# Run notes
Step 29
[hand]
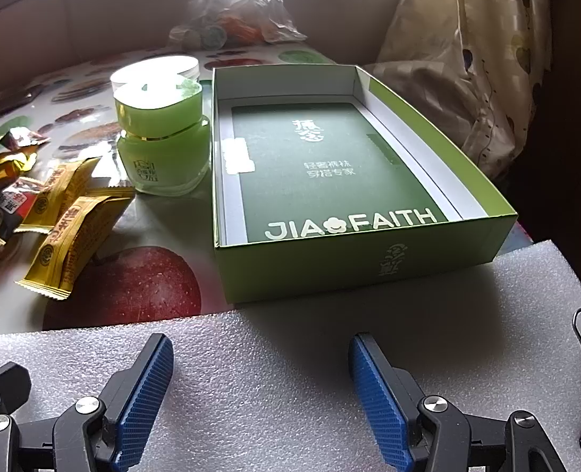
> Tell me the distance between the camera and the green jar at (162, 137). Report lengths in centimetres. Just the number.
16.1
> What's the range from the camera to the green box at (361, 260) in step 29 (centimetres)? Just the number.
13.3
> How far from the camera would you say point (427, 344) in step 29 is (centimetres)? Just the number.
12.7
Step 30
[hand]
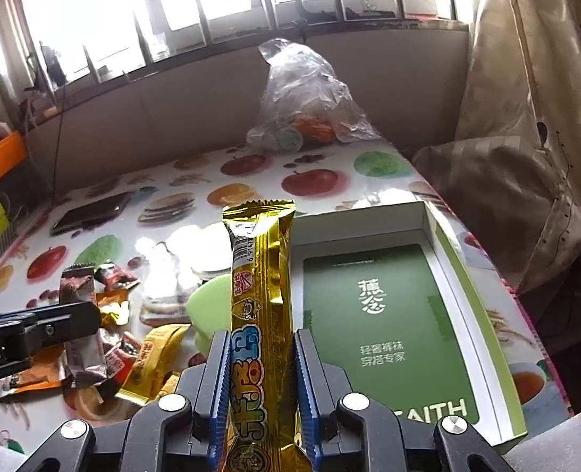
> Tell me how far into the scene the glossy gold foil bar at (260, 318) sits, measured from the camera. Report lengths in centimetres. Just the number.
11.1
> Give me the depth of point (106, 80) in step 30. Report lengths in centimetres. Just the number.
59.5
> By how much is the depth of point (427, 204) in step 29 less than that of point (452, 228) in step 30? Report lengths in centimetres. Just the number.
13.4
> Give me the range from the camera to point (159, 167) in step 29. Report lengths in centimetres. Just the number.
17.1
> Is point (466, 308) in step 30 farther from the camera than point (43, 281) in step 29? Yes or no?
yes
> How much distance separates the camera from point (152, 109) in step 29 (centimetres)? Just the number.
14.8
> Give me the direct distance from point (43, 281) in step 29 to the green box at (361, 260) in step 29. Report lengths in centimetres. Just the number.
15.1
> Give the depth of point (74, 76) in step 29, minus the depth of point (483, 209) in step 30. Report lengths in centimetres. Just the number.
-12.3
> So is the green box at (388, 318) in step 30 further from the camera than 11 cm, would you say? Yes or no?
yes
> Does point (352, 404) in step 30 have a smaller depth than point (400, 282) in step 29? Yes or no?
yes
